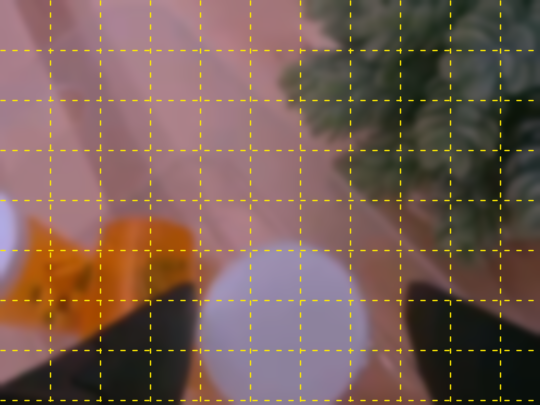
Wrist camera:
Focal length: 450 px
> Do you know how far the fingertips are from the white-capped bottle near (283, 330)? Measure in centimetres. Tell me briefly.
Looks like 1 centimeter.
